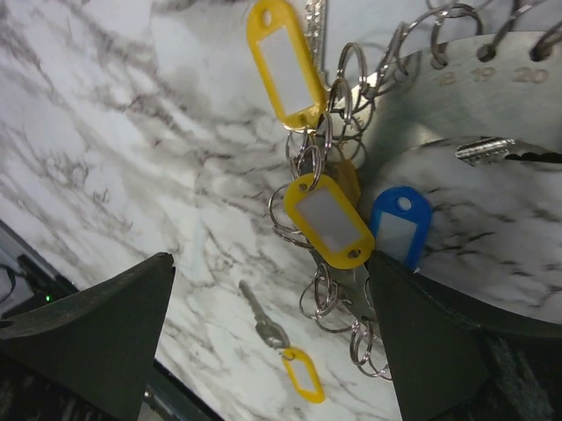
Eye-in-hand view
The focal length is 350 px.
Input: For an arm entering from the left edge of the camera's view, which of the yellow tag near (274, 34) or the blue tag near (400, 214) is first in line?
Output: the yellow tag
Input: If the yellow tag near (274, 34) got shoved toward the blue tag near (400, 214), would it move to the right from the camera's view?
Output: yes
